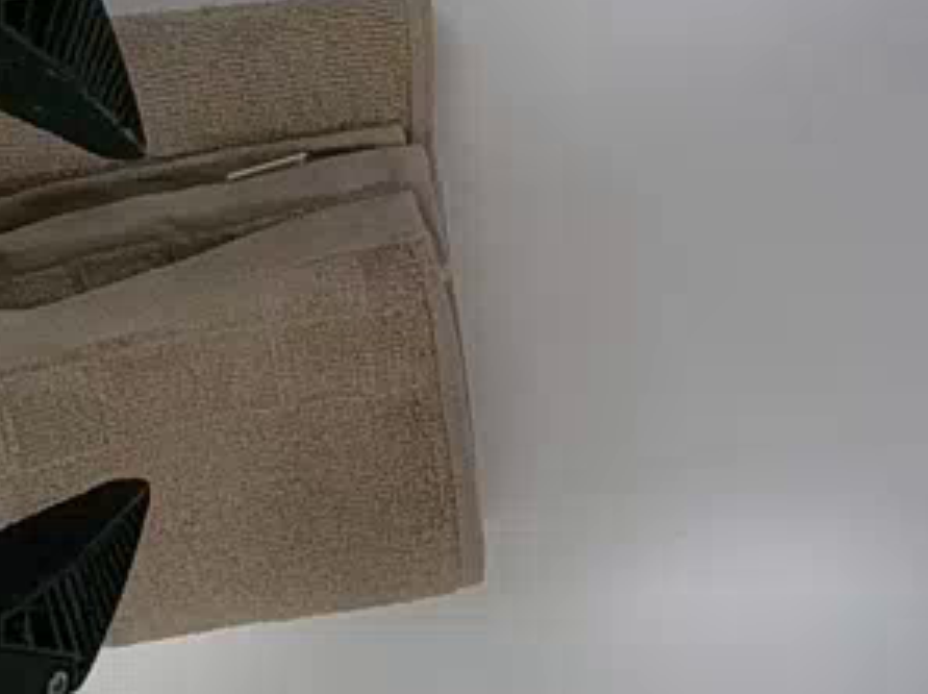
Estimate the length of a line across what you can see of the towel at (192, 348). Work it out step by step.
Real span ~ 21.9 cm
Endpoints: (160, 16), (220, 626)
Span in the image = sqrt((220 - 160)**2 + (626 - 16)**2) = 613 px
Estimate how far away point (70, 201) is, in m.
0.225
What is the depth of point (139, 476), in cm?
23.7
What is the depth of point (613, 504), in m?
0.295
